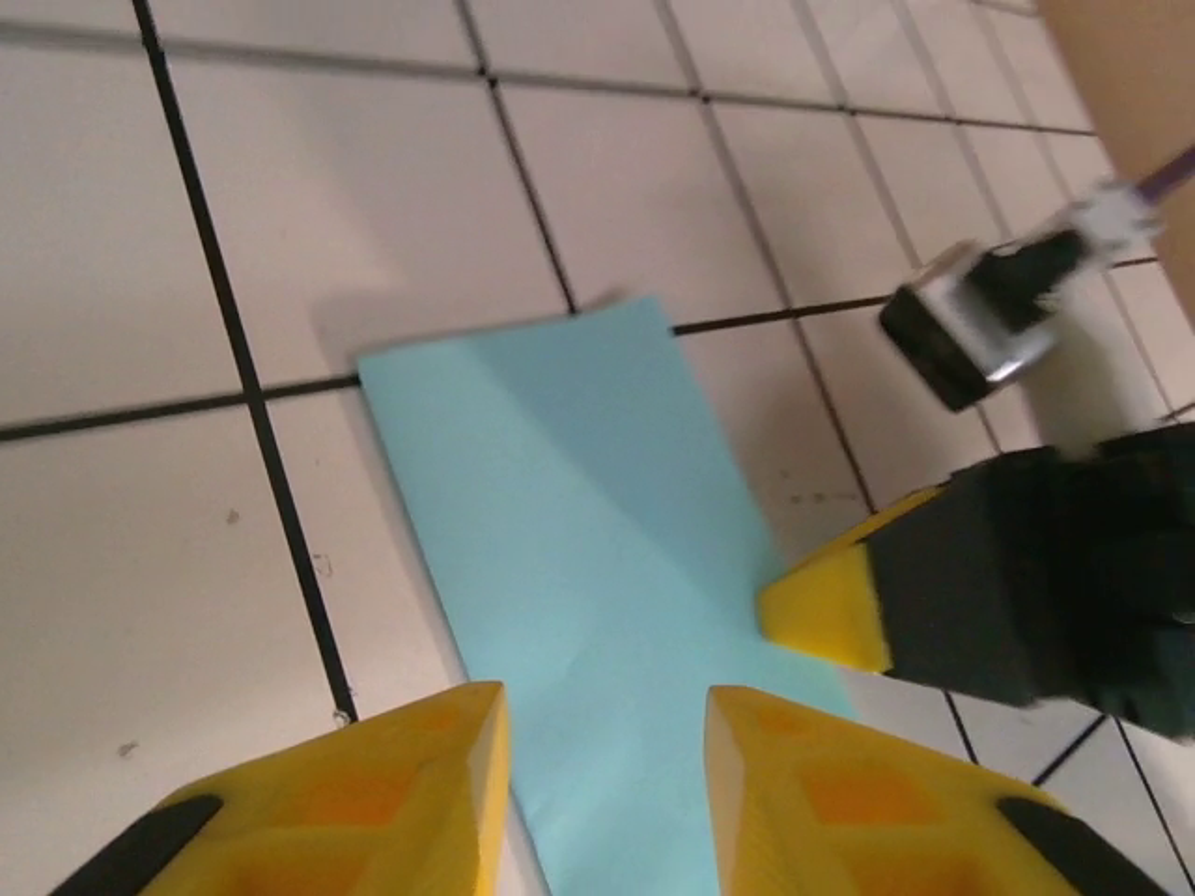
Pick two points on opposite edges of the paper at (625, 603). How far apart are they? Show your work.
Real size ≈ 15.0 cm
Opposite edges: (521, 329), (709, 823)
Size in the image = √((709 − 521)² + (823 − 329)²) = 529 px
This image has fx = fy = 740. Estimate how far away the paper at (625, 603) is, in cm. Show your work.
Distance from the camera = focal length × real size / size in the image = 740 × 15.0 / 529 = 21.0 cm
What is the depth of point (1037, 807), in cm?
6.3
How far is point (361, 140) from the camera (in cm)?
21.6
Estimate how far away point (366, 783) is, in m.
0.072
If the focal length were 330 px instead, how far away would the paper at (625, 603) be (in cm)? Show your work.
Distance from the camera = focal length × real size / size in the image = 330 × 15.0 / 529 = 9.4 cm
